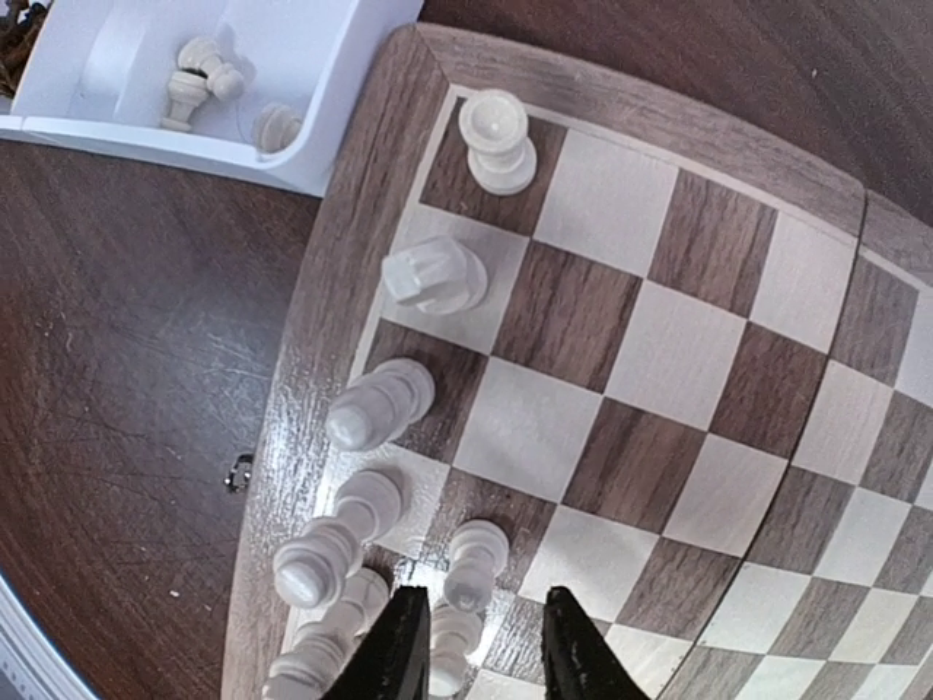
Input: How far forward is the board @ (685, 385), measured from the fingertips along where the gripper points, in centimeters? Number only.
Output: 4
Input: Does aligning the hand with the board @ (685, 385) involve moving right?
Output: Yes.
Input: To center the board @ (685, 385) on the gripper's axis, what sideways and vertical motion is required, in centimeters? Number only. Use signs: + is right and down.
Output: [5, -3]
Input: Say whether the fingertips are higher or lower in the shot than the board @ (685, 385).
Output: Lower.
